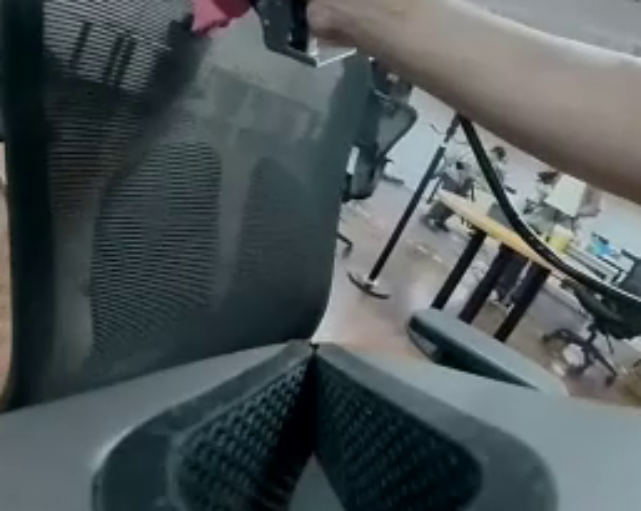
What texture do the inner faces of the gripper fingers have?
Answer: They are covered in a pattern of small raised bumps.
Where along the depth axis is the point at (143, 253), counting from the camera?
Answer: around 0.324 m
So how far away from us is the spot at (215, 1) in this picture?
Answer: around 0.290 m
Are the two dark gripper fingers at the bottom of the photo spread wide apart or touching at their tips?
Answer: Their tips are touching or nearly touching.
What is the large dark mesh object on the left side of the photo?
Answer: The backrest of an office chair
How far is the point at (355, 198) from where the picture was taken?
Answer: around 2.191 m
